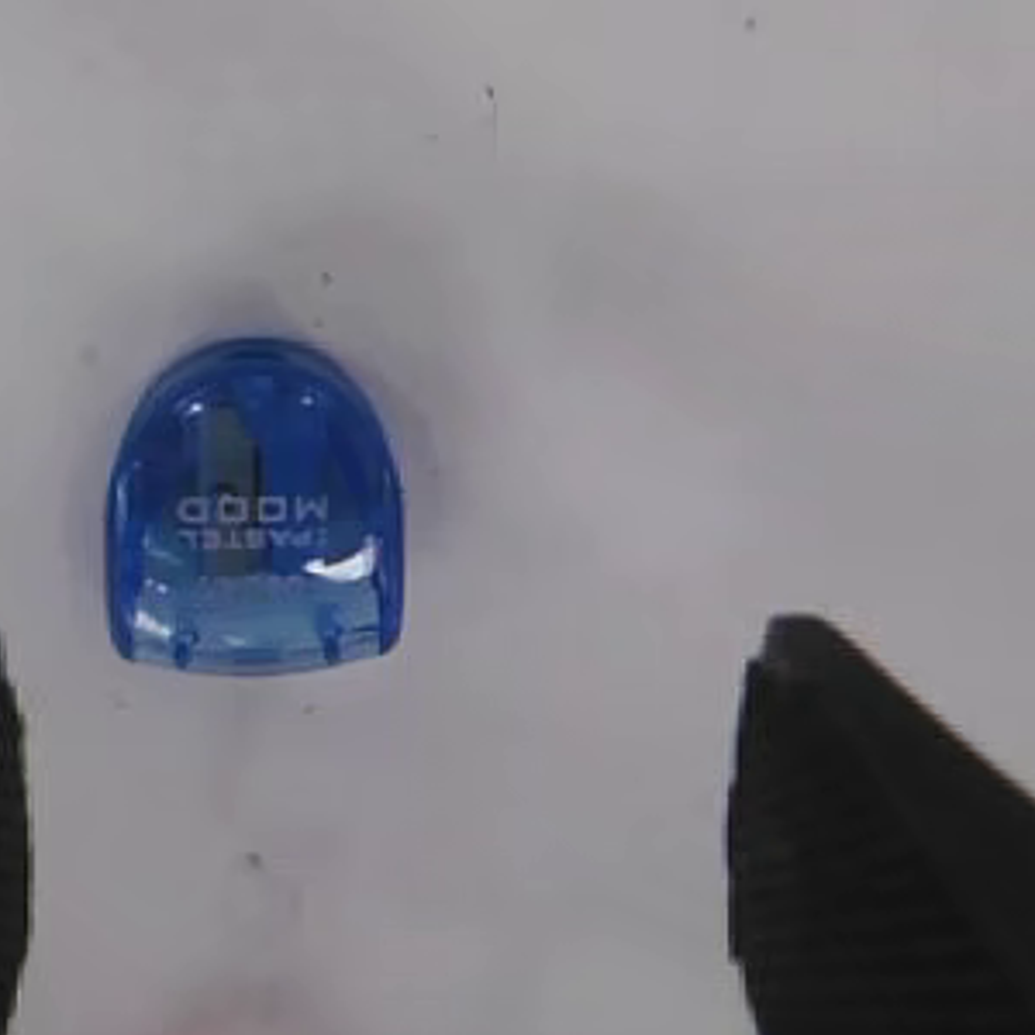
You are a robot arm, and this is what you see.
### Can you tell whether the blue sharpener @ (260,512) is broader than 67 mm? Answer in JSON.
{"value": false}

